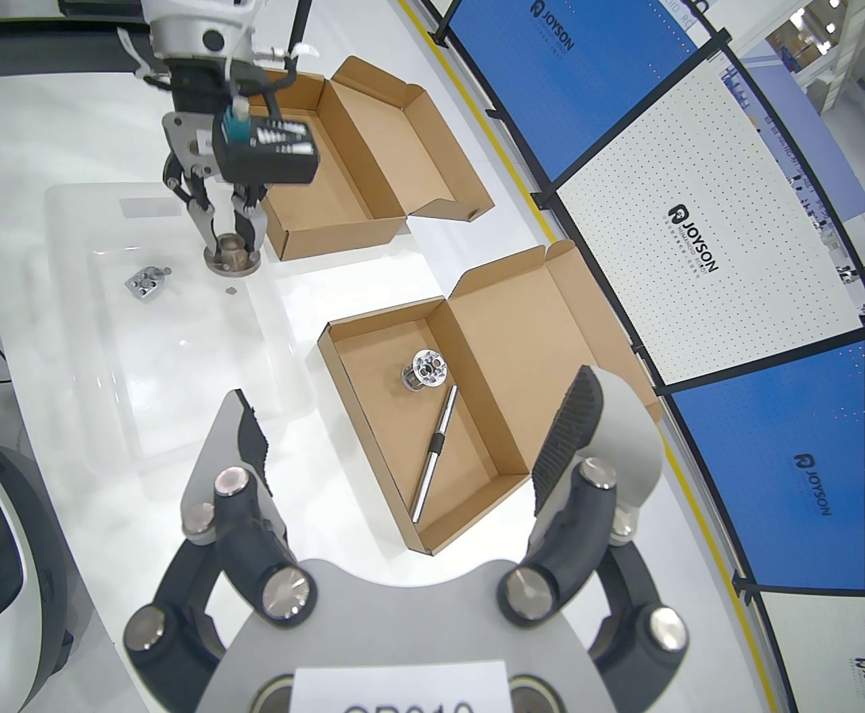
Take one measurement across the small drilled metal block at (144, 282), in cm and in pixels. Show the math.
True size: about 4.6 cm
Opposite edges: (132, 293), (163, 267)
Apparent size = sqrt((163 - 132)^2 + (293 - 267)^2) = 40 px
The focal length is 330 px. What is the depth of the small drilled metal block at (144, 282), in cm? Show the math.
Depth = focal length * true size / apparent size = 330 * 4.6 / 40 = 37.9 cm
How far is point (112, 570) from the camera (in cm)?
28.5
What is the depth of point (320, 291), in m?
0.485
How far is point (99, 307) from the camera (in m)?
0.348
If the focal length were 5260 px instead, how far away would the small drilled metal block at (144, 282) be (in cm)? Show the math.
Depth = focal length * true size / apparent size = 5260 * 4.6 / 40 = 604.9 cm
